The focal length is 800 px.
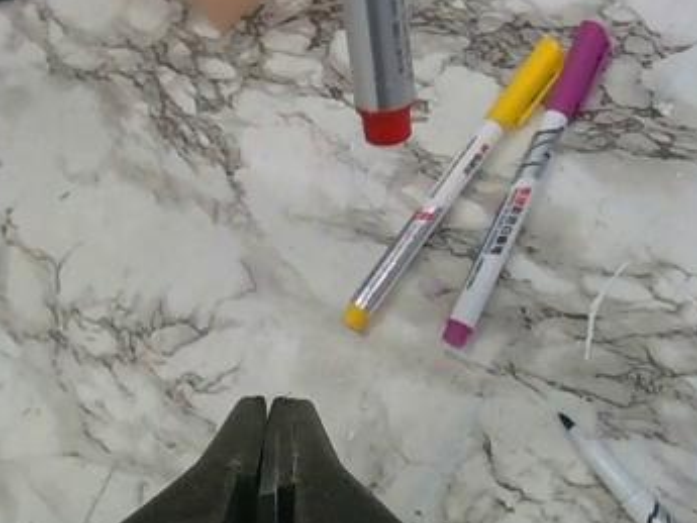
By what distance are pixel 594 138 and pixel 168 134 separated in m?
0.200

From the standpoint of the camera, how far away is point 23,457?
35.1cm

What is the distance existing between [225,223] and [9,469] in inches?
5.92

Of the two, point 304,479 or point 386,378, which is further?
point 386,378

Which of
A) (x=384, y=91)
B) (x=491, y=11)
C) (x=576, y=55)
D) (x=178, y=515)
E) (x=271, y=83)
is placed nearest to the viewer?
(x=178, y=515)

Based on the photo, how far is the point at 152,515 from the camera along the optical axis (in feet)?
0.285

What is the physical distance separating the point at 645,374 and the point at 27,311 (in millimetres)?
281

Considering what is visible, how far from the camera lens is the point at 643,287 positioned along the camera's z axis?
291mm

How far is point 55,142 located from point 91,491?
0.189 metres

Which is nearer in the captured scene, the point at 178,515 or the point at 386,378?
the point at 178,515

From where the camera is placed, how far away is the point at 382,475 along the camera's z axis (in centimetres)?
29.5

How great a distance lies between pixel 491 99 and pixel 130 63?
196 millimetres

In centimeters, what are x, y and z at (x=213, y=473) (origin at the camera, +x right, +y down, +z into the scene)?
(-1.7, 2.7, 10.0)

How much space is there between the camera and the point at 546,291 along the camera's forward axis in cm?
30.2

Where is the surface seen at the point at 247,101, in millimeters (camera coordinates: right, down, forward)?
(-49, -76, 384)

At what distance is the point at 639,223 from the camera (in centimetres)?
30.0

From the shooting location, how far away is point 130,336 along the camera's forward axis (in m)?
0.356

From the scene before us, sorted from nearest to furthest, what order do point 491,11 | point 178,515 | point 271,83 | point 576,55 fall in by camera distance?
point 178,515
point 576,55
point 491,11
point 271,83

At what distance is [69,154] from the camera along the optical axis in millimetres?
411

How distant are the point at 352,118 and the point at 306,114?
24mm

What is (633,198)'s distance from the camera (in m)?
0.305

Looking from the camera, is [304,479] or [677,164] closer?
[304,479]

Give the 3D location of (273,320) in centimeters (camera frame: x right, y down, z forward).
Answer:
(-3.2, 2.5, 33.5)
